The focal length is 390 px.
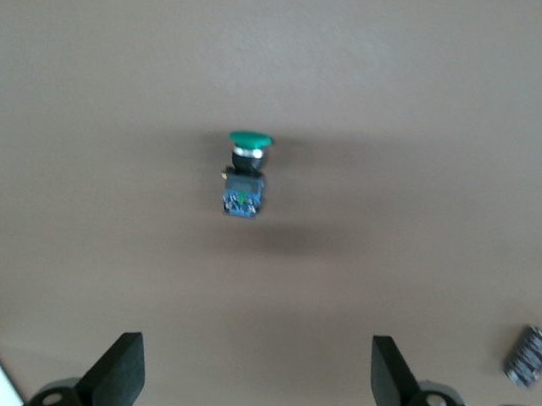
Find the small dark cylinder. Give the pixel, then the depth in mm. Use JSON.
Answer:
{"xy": [529, 354], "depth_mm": 405}

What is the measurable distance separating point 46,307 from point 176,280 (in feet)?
0.508

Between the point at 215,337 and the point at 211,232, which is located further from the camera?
the point at 215,337

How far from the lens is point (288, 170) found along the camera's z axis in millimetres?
389

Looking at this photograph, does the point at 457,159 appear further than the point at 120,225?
No

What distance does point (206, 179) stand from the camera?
39.6cm

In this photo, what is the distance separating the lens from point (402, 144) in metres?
0.374

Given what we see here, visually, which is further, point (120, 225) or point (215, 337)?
point (215, 337)

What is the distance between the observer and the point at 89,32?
36.5 centimetres

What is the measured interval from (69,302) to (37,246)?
7.2 cm

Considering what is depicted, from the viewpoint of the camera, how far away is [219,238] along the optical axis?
1.354 feet

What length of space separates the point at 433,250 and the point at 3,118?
1.493 ft

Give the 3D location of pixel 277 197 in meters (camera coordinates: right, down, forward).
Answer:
(0.006, -0.006, 0.397)

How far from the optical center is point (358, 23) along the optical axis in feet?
1.142

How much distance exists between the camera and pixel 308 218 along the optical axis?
0.401 meters

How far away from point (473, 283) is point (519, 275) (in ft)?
0.162

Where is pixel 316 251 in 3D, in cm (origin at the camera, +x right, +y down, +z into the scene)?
(4.8, 5.1, 41.0)

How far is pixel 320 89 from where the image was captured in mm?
366
